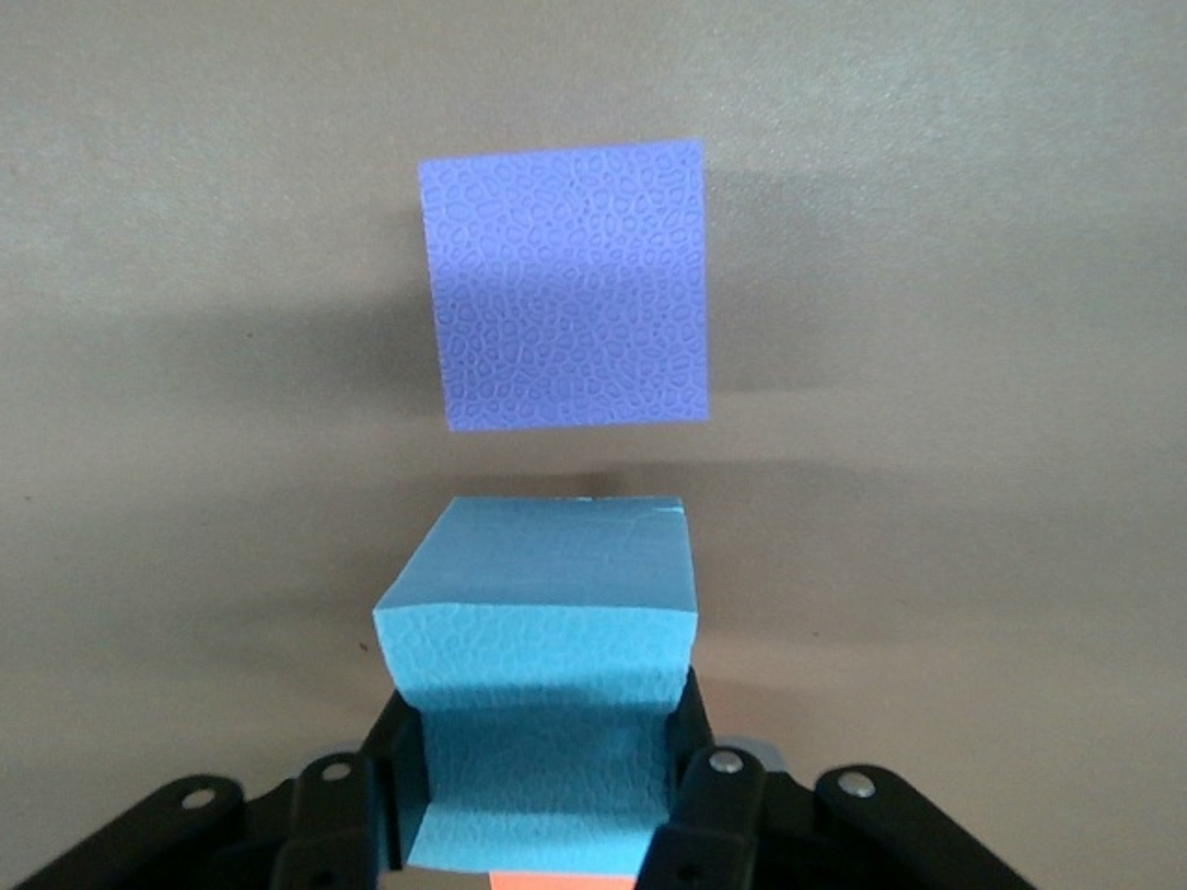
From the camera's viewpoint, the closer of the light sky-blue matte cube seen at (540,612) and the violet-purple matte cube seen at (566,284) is the light sky-blue matte cube.
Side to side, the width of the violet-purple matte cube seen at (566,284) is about 5.8 centimetres.
